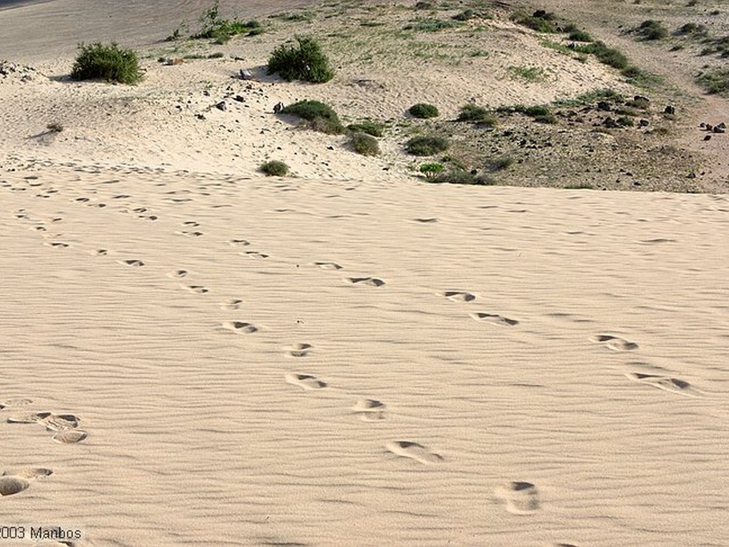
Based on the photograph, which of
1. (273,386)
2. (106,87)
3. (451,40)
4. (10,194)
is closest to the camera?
(273,386)

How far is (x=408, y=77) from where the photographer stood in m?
29.0

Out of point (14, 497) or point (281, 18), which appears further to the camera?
point (281, 18)

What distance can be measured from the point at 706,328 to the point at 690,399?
157cm

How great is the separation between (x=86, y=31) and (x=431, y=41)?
1668cm

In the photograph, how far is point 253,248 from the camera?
9905mm

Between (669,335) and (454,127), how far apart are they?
18.8m

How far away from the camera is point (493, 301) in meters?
7.83

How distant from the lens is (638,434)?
5.21 metres

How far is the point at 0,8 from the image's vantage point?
179ft

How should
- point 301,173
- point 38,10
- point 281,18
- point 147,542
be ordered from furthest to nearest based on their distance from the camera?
point 38,10 > point 281,18 > point 301,173 > point 147,542

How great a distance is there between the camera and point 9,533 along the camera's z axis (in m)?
4.22

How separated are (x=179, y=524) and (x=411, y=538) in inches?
38.4

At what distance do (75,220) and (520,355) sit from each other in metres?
6.50

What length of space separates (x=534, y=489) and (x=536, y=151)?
18.9 m

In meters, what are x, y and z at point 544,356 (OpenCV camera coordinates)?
(1.14, 0.52, 6.47)

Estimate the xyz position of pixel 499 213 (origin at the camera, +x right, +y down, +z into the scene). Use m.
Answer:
(1.56, -0.69, 11.87)

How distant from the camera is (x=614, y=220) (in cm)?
1146

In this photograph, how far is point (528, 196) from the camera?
43.7 feet

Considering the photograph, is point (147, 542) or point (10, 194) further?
point (10, 194)

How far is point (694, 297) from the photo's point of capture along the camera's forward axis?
797cm

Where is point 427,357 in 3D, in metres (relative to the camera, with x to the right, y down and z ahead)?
(0.40, 0.53, 6.51)

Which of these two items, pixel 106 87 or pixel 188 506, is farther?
pixel 106 87
